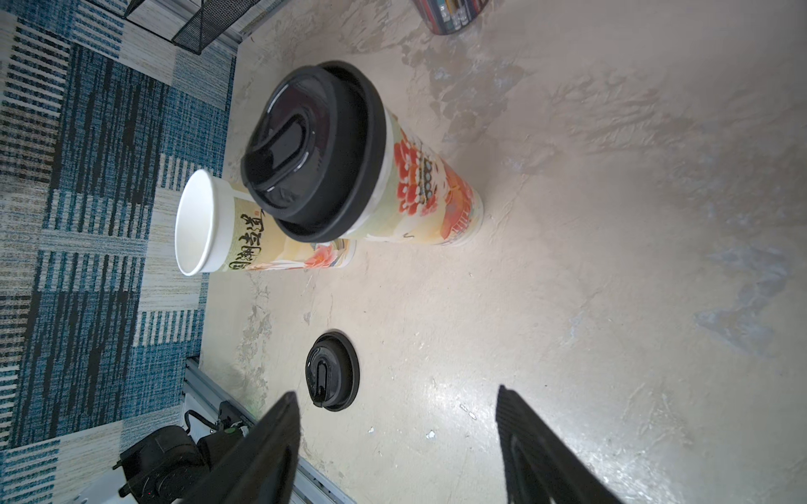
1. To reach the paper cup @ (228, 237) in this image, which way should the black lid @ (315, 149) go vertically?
Down
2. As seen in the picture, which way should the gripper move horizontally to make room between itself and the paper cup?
Right
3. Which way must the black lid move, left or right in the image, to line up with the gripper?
Right
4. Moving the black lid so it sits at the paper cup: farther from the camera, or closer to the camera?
Farther
